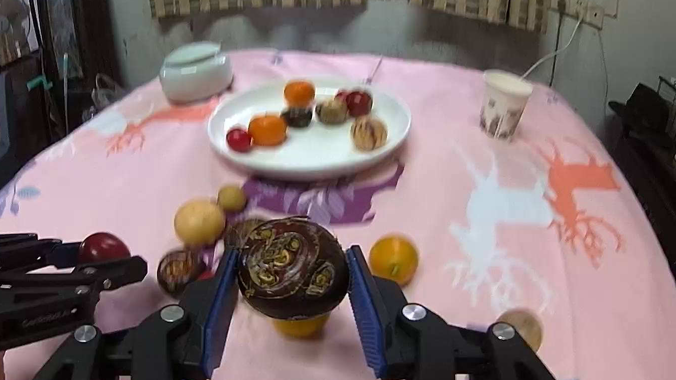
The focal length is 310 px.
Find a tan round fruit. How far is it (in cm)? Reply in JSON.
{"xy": [199, 221], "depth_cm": 25.0}
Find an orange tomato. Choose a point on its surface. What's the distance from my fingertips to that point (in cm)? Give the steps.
Where the fingertips would meet: at (297, 261), depth ≈ 12.9 cm
Orange tomato: at (269, 130), depth ≈ 35.6 cm
Forward = object depth − fingertip depth = 35.6 − 12.9 = 22.7 cm
Right of the fingertips ≈ -3.1 cm
Down from the fingertips ≈ -9.0 cm
Distance = √(forward² + right² + down²) = √(22.7² + (-3.1)² + (-9.0)²) = 24.6 cm
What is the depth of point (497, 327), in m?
0.062
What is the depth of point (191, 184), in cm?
32.9
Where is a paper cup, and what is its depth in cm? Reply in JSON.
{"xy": [506, 97], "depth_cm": 30.6}
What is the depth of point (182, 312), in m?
0.073
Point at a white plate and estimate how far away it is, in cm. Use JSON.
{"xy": [322, 151], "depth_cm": 36.0}
